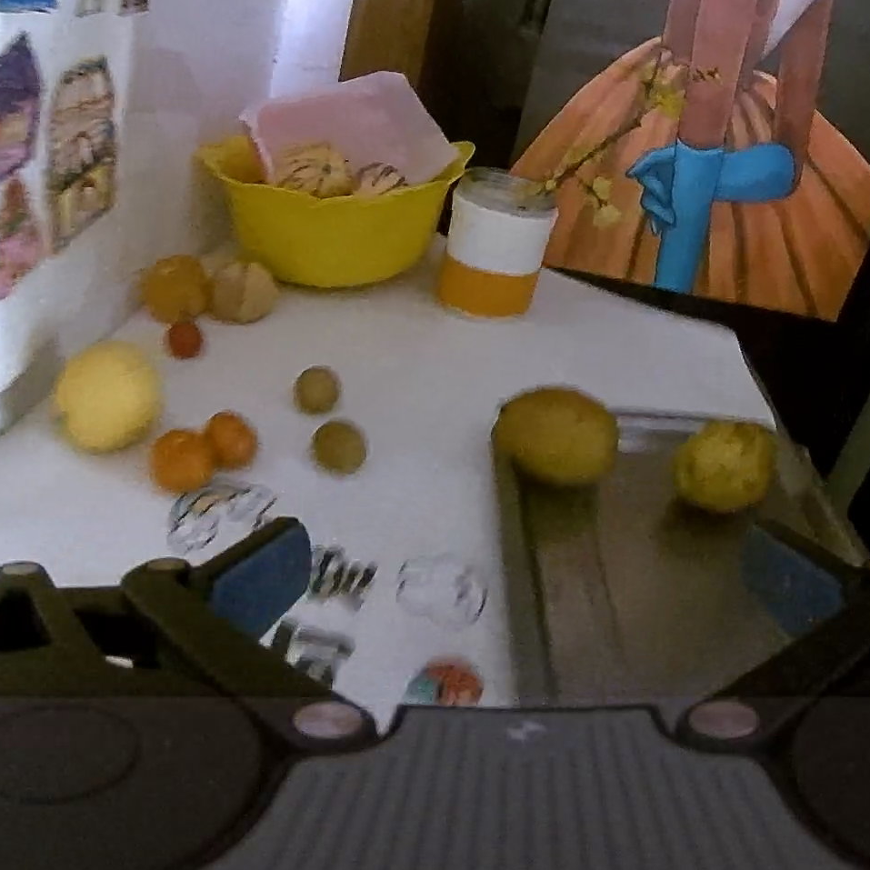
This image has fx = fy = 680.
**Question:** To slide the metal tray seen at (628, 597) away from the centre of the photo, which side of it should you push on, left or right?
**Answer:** Left

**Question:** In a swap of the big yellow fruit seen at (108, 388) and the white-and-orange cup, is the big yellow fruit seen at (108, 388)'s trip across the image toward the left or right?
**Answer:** Right

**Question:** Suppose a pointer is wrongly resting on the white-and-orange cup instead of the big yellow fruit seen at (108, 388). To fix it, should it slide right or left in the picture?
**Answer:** Left

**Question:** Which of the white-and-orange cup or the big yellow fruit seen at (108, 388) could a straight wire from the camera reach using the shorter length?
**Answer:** The big yellow fruit

